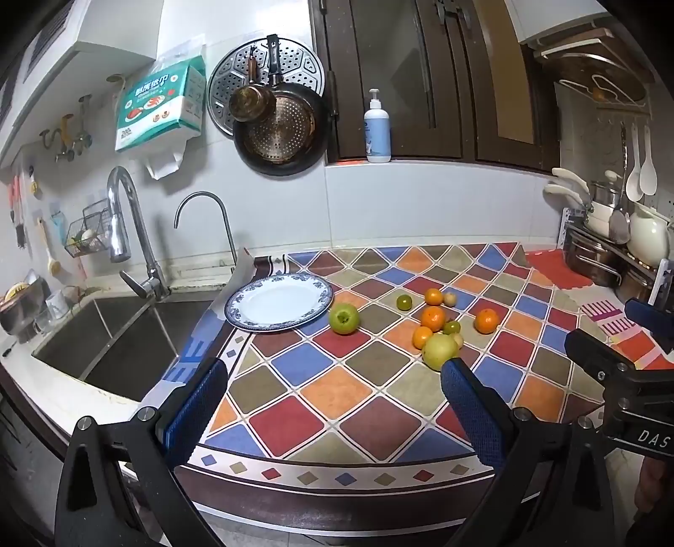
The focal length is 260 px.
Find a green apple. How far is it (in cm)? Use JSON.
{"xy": [343, 319], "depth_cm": 39.0}
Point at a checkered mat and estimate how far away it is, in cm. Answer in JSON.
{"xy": [350, 400], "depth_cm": 29.1}
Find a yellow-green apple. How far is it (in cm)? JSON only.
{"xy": [439, 350], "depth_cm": 30.0}
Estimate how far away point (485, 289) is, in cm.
48.0
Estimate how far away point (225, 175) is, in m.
0.560
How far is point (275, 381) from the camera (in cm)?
32.7
